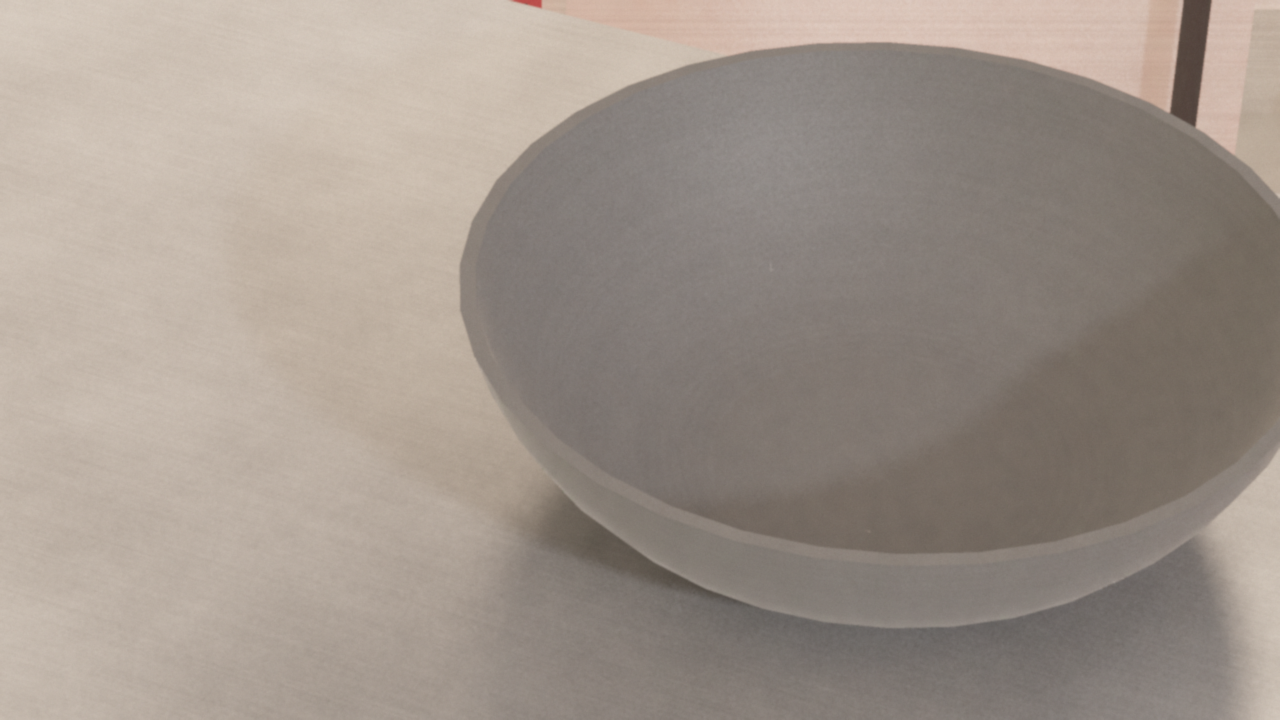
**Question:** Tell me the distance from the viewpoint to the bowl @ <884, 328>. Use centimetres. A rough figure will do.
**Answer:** About 74 cm.

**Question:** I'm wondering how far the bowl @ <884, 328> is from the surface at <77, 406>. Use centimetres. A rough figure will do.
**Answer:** About 16 cm.

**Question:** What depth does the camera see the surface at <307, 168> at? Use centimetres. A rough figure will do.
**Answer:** About 79 cm.

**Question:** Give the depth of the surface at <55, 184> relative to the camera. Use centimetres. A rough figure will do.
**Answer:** About 79 cm.

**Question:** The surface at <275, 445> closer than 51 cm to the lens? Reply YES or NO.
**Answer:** NO.

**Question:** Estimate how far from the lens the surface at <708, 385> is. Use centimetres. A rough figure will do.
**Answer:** About 73 cm.

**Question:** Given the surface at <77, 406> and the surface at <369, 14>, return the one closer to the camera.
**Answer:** The surface at <77, 406>.

